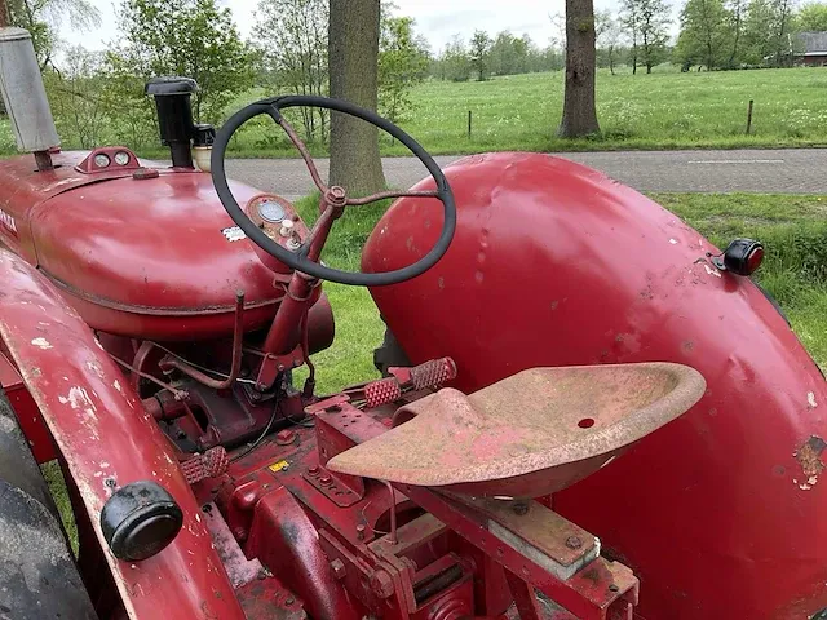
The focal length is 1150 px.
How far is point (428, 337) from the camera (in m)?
1.891
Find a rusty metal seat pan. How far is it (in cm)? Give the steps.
Location: (525, 428)
Endpoints: (331, 469), (703, 389)
Apparent size = √((703 − 331)² + (469 − 389)²) = 381 px
Real size ≈ 45.0 cm
Distance from the camera = focal length × real size / apparent size = 1150 × 45.0 / 381 = 135.8 cm
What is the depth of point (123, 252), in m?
1.901
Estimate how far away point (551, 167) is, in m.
1.759
